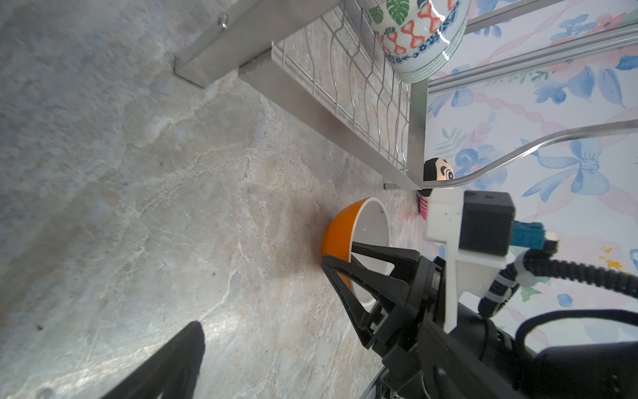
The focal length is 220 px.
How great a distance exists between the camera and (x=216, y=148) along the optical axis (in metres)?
0.167

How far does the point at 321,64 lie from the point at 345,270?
22.6 centimetres

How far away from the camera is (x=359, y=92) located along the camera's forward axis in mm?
352

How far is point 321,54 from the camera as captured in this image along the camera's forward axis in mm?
269

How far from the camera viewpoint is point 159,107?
0.451 ft

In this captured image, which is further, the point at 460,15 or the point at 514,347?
the point at 460,15

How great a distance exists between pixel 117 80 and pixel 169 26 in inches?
1.95

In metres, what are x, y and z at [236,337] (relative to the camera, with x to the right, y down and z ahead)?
(-0.064, 0.103, 0.185)

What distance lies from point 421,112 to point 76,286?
483mm

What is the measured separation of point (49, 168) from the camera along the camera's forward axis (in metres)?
0.103

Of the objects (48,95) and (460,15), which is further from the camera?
(460,15)

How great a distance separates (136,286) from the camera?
13.0 cm

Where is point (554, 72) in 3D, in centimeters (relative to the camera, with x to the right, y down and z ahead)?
(66.5, -34.1, 61.7)

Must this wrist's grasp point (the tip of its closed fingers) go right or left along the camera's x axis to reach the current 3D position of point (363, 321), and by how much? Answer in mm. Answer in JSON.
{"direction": "right", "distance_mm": 45}

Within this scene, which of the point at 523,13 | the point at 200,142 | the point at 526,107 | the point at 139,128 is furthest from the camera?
the point at 526,107

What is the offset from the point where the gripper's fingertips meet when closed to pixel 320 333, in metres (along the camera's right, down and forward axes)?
(0.008, 0.100, 0.186)

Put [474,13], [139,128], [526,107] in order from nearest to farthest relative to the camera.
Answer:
[139,128] → [474,13] → [526,107]

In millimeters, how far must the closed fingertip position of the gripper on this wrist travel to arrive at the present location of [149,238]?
111

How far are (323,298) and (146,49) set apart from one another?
0.271 meters

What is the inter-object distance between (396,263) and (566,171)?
709 mm

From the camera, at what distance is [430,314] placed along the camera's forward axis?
0.172 meters

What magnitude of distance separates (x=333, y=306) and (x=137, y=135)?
0.898 ft

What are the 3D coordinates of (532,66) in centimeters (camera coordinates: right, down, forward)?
(61.9, -36.7, 63.1)

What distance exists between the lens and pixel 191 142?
0.500 feet

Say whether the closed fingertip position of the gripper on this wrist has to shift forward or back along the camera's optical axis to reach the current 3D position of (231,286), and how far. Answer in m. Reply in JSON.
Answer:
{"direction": "forward", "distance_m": 0.085}

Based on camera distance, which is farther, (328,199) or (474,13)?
(474,13)

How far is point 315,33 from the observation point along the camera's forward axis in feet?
0.852
